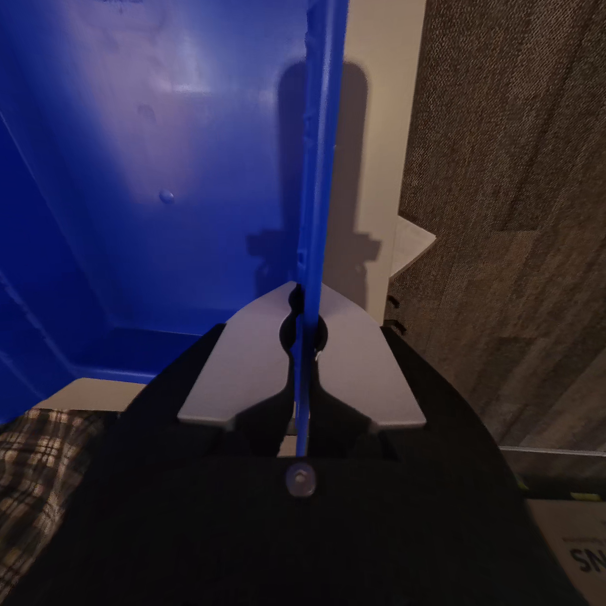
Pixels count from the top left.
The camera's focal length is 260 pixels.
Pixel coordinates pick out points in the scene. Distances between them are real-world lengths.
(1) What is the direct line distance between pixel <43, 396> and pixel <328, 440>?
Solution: 226 mm.
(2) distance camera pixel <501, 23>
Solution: 604 mm.
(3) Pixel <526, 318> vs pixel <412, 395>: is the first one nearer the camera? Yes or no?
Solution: No.
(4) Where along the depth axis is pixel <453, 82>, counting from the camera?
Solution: 673 mm.
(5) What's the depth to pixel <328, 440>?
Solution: 222 mm.
